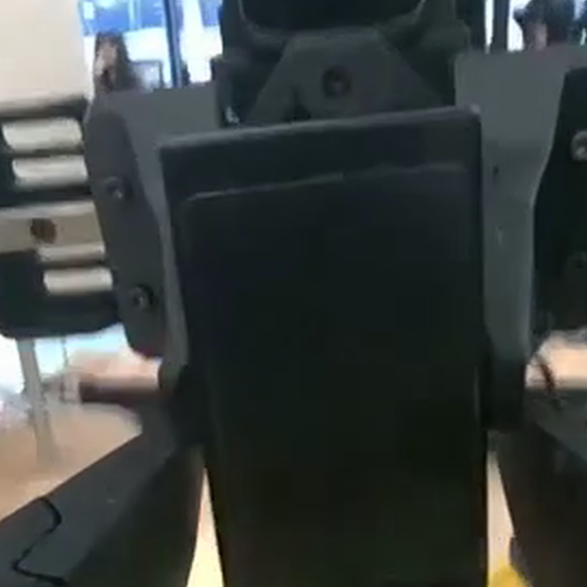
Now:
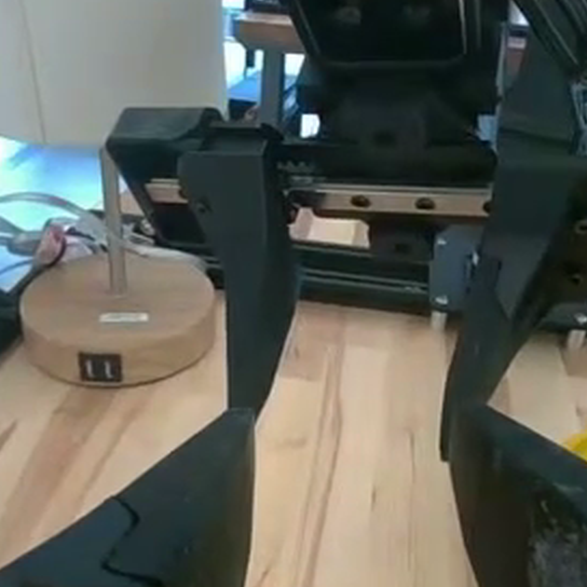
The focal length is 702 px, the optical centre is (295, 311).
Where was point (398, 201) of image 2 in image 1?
moved
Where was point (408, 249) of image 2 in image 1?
moved
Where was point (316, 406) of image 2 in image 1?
hidden
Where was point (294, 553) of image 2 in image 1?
out of view
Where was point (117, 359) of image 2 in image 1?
hidden
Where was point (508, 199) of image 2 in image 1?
moved
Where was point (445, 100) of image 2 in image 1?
moved
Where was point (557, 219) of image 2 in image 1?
moved
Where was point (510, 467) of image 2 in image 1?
on the gripper
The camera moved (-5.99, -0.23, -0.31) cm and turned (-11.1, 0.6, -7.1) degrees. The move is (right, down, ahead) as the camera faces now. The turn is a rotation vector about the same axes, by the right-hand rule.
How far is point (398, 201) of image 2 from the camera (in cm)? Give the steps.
Same point in image 1: it moved, so can't triangulate
Estimated depth ≈ 21.4 cm
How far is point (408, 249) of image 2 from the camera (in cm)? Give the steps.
Same point in image 1: it moved, so can't triangulate
Estimated depth ≈ 23.6 cm
